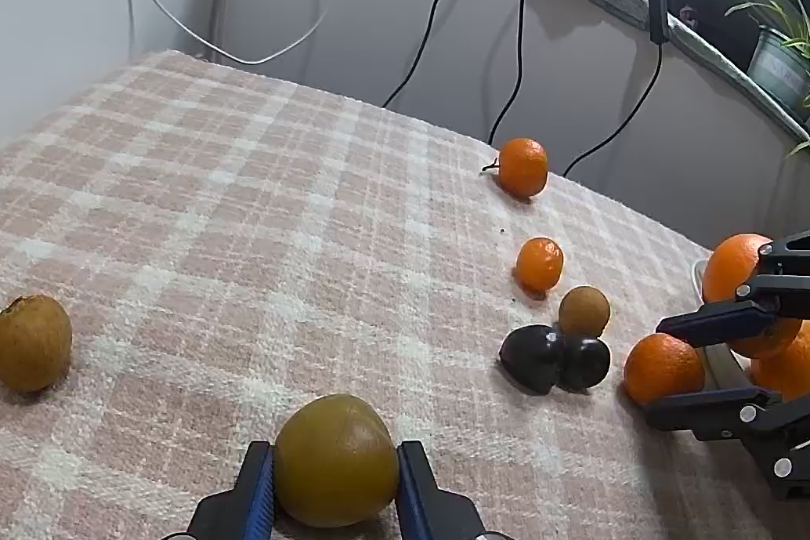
With only leftward moves allowed in the camera's view, which of the orange at pixel 662,366 or the fruit at pixel 334,471 should be moved to close the gap between them? The orange.
To carry the orange at pixel 662,366 over to the fruit at pixel 334,471, should the arm head toward the left side of the frame? Yes.
Should the photographer's focus distance for the orange at pixel 662,366 be set farther or nearer compared with that for the fruit at pixel 334,471? Farther.
